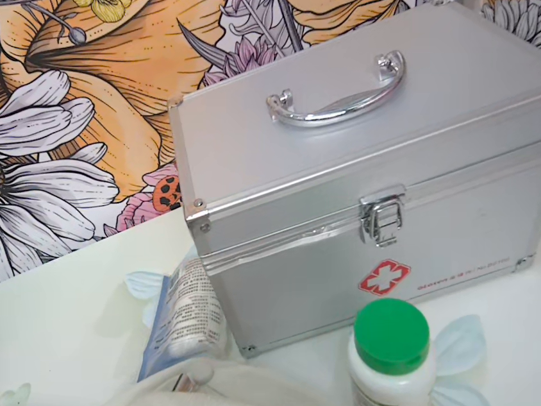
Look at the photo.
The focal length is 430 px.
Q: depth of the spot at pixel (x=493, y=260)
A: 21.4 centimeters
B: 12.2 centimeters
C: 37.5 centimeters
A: C: 37.5 centimeters
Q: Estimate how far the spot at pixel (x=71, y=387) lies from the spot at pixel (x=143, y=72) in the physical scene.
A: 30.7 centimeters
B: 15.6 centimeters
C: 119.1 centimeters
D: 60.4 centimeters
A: A: 30.7 centimeters
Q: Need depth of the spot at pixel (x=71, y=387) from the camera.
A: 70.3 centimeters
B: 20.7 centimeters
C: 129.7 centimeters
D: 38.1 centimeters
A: D: 38.1 centimeters
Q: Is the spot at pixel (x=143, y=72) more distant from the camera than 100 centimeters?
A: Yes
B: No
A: B: No
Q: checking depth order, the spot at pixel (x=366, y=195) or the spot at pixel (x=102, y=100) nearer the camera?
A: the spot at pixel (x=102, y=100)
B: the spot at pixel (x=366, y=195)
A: B: the spot at pixel (x=366, y=195)
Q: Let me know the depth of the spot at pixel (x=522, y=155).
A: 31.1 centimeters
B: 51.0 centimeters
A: A: 31.1 centimeters
